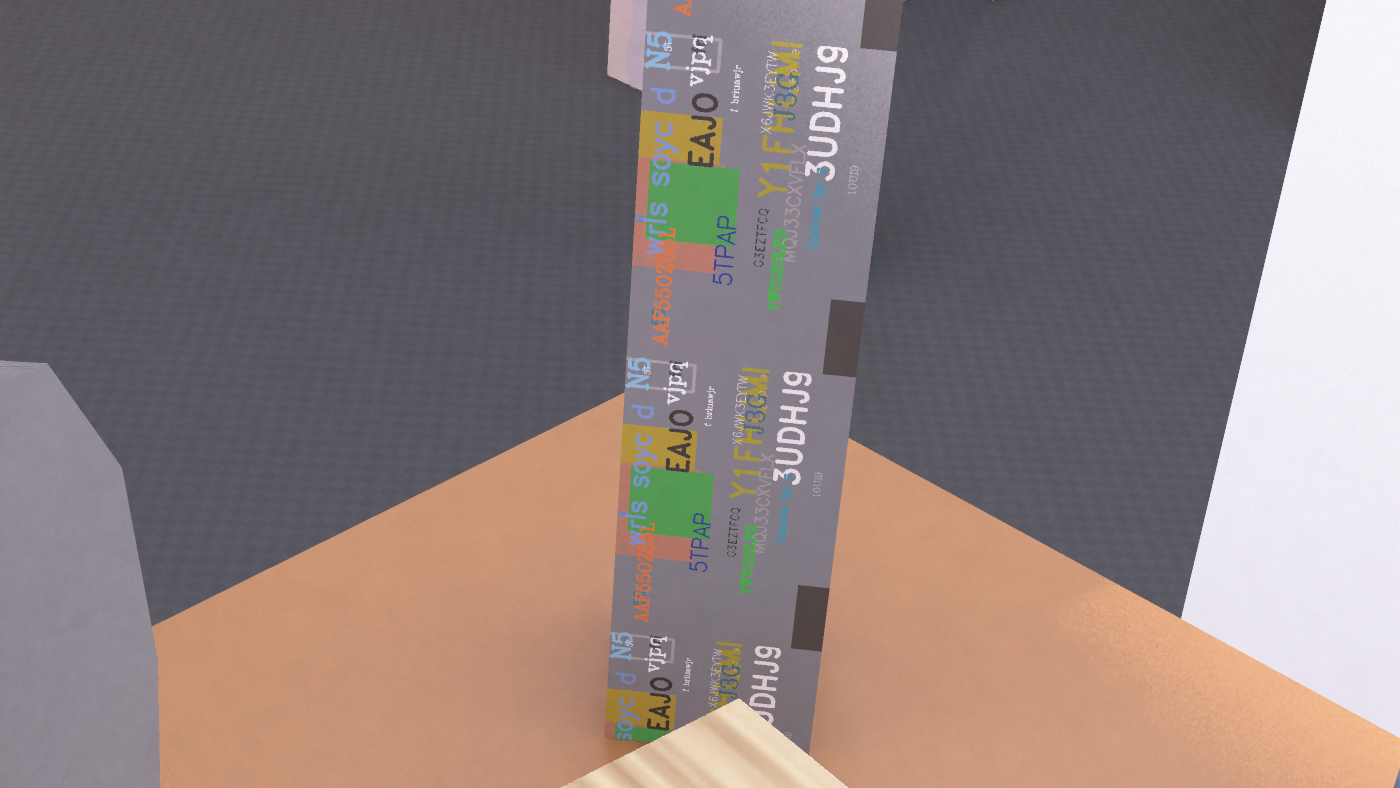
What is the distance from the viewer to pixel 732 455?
1.261 feet

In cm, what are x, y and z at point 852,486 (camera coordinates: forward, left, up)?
(50.2, -3.5, -2.1)

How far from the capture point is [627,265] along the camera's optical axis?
2.09 m

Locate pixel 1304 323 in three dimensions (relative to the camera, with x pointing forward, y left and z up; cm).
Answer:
(81.9, -22.9, 2.7)

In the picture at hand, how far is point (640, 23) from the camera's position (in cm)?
238.4

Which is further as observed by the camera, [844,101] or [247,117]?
[247,117]

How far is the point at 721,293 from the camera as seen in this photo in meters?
0.37

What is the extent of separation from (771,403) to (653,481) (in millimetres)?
27

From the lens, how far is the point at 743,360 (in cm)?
37.4

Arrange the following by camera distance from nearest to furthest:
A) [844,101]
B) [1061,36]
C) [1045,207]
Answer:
1. [844,101]
2. [1045,207]
3. [1061,36]

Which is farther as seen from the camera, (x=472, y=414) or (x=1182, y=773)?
(x=472, y=414)

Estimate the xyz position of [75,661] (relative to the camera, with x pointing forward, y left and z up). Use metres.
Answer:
(0.155, 0.045, -0.019)

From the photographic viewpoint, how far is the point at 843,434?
380 millimetres

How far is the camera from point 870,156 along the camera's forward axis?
1.153 feet

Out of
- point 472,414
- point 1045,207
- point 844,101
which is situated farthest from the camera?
point 1045,207

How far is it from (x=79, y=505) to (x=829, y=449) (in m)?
0.24

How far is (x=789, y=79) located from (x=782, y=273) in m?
0.04

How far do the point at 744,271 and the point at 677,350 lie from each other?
0.02m

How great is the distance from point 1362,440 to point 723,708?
0.53m

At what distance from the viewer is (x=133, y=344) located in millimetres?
1904

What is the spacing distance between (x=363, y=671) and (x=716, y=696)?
7.4cm

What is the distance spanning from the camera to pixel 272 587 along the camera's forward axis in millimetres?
455
